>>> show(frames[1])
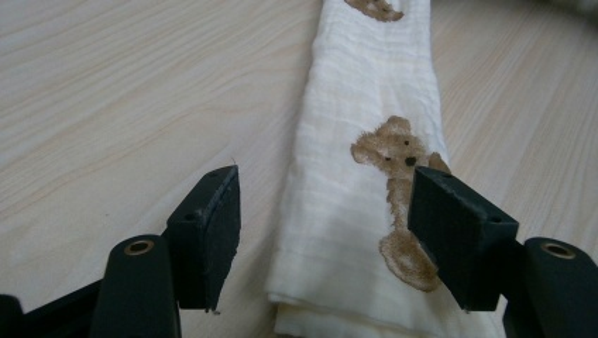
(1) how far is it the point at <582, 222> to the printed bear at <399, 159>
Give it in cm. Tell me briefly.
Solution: Around 10.0 centimeters.
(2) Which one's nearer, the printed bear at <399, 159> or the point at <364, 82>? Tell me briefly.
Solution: The printed bear at <399, 159> is closer.
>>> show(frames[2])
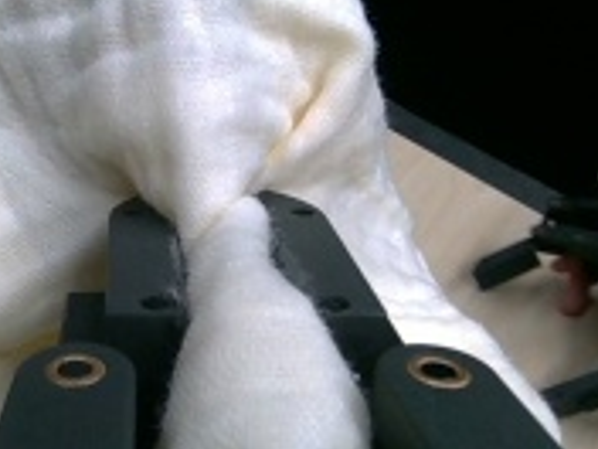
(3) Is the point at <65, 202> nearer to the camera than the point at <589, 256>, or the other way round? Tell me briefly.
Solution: the point at <65, 202>
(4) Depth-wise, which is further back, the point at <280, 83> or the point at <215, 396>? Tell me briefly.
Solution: I think the point at <280, 83>.
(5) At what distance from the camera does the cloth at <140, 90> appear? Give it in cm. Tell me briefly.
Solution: It's roughly 10.5 centimeters from the lens.
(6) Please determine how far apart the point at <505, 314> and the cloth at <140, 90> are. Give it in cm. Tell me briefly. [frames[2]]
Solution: Just about 43.0 centimeters.
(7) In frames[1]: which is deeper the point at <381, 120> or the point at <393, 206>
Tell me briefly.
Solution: The point at <381, 120> is further.
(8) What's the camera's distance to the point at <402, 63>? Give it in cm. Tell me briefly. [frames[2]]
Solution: I'd say 80.1 centimeters.
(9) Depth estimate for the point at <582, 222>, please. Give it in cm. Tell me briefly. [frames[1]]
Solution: The depth is 15.6 centimeters.
